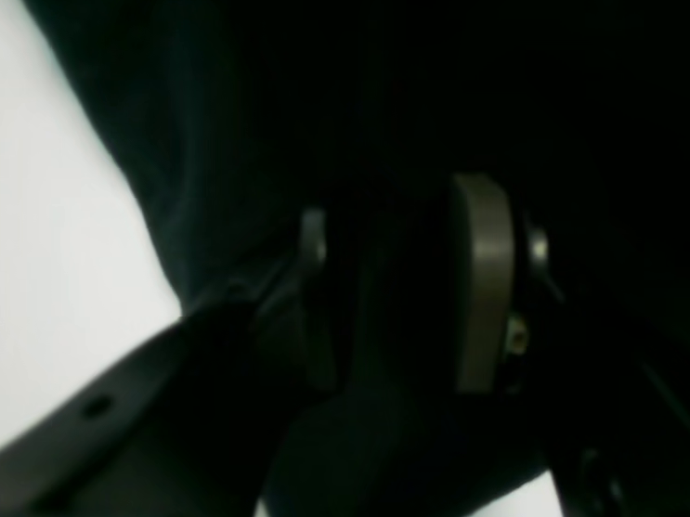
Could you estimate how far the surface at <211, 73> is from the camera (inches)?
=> 5.0 in
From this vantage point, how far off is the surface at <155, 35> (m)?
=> 0.133 m
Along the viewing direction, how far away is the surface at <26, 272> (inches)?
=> 6.2 in
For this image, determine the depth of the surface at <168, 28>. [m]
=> 0.131 m
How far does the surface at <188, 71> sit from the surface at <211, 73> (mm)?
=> 7 mm
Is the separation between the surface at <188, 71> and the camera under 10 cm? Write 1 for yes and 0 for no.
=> 0
